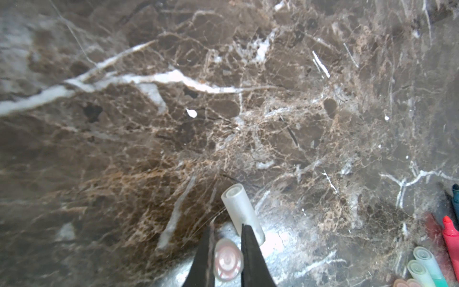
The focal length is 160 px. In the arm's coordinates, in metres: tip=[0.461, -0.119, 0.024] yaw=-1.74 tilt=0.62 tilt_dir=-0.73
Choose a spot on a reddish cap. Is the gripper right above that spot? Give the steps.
Reddish cap: at (227, 259)
Where the gripper would land: (222, 226)
Gap right in the picture ≈ -0.010 m (as if seen from straight overhead; perspective puts the point's pixel right of the landing spot)
Gap up in the picture ≈ 0.003 m
Picture right, in the arm's axes = (cos(yaw), sin(yaw)) = (cos(-1.74), sin(-1.74)) = (-0.168, -0.986)
Picture up, in the arm's axes = (-sin(yaw), cos(yaw)) = (0.986, -0.168)
Move = gap right × picture right + gap up × picture up = -0.010 × (-0.168, -0.986) + 0.003 × (0.986, -0.168) = (0.005, 0.009) m
Goal = tip + move = (0.461, -0.119) + (0.005, 0.009) = (0.466, -0.110) m
Distance to move = √(0.005² + 0.009²) = 0.010 m
Lined up (within 0.02 m)? 0.010 < 0.02, so yes
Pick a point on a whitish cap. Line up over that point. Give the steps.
Whitish cap: at (242, 213)
Where the gripper would land: (222, 226)
Gap right in the picture ≈ 0.009 m
Gap up in the picture ≈ 0.011 m
Picture right, in the arm's axes = (cos(yaw), sin(yaw)) = (cos(-1.74), sin(-1.74)) = (-0.168, -0.986)
Picture up, in the arm's axes = (-sin(yaw), cos(yaw)) = (0.986, -0.168)
Move = gap right × picture right + gap up × picture up = 0.009 × (-0.168, -0.986) + 0.011 × (0.986, -0.168) = (0.009, -0.011) m
Goal = tip + move = (0.461, -0.119) + (0.009, -0.011) = (0.470, -0.130) m
Distance to move = √(0.009² + (-0.011)²) = 0.014 m
Lined up to begin with (within 0.02 m)? 0.014 < 0.02, so yes
